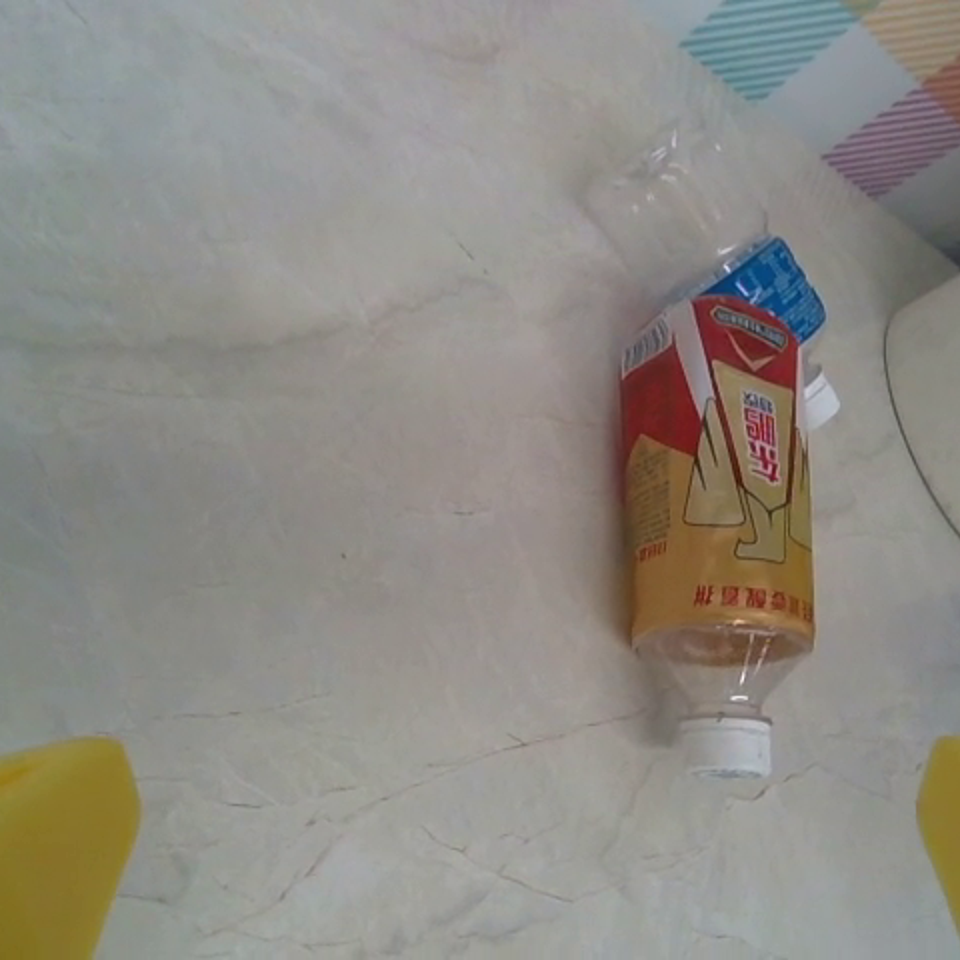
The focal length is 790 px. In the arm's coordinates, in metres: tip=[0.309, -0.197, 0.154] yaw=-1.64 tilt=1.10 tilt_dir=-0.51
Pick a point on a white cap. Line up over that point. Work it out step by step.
White cap: at (725, 749)
Going straight down, the gripper lands at: (159, 836)
Error right in the image ~ 0.160 m
Error up in the image ~ 0.029 m
Image right, in the arm's axes = (cos(yaw), sin(yaw)) = (cos(-1.64), sin(-1.64)) = (-0.069, -0.998)
Image up, in the arm's axes = (-sin(yaw), cos(yaw)) = (0.998, -0.069)
Move = error right * image right + error up * image up = 0.160 * (-0.069, -0.998) + 0.029 * (0.998, -0.069) = (0.018, -0.162) m
New position = tip + move = (0.309, -0.197) + (0.018, -0.162) = (0.327, -0.359) m
Length of the move = sqrt(0.018**2 + (-0.162)**2) = 0.163 m
Lined up to begin with (within 0.02 m)? 0.163 >= 0.02, so no
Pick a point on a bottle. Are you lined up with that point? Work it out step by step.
Bottle: at (677, 211)
Going straight down, the gripper lands at: (159, 836)
Error right in the image ~ 0.159 m
Error up in the image ~ 0.263 m
Image right, in the arm's axes = (cos(yaw), sin(yaw)) = (cos(-1.64), sin(-1.64)) = (-0.069, -0.998)
Image up, in the arm's axes = (-sin(yaw), cos(yaw)) = (0.998, -0.069)
Move = error right * image right + error up * image up = 0.159 * (-0.069, -0.998) + 0.263 * (0.998, -0.069) = (0.252, -0.177) m
New position = tip + move = (0.309, -0.197) + (0.252, -0.177) = (0.561, -0.374) m
Length of the move = sqrt(0.252**2 + (-0.177)**2) = 0.308 m
Lined up (within 0.02 m)? 0.308 >= 0.02, so no
